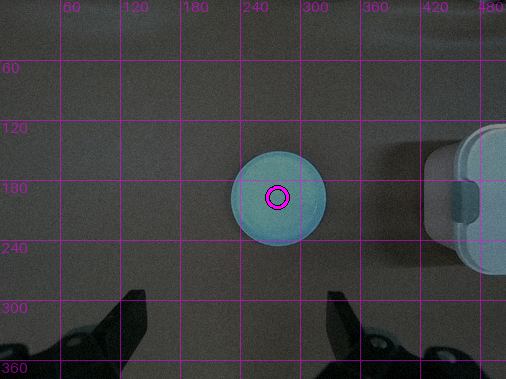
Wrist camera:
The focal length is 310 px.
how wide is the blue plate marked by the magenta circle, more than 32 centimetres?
No.
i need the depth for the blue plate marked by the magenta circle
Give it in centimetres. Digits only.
61.3
